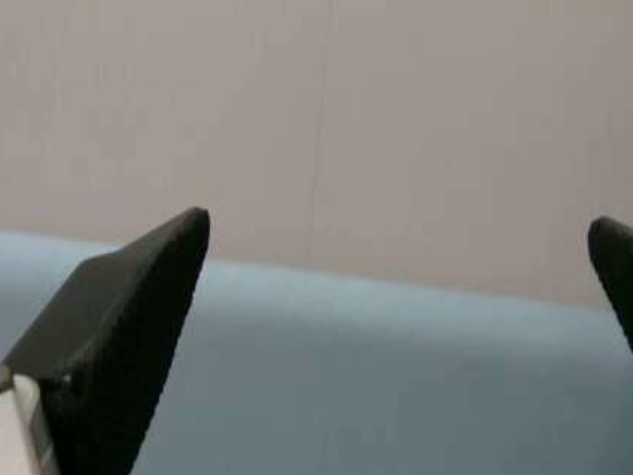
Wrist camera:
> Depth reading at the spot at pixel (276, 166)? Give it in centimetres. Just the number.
68.1
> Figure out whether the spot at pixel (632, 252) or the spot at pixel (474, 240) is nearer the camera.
spot at pixel (632, 252)
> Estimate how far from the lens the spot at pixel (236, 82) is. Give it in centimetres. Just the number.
64.6
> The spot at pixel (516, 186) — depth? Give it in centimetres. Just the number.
69.8
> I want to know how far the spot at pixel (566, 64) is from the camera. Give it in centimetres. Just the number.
67.8
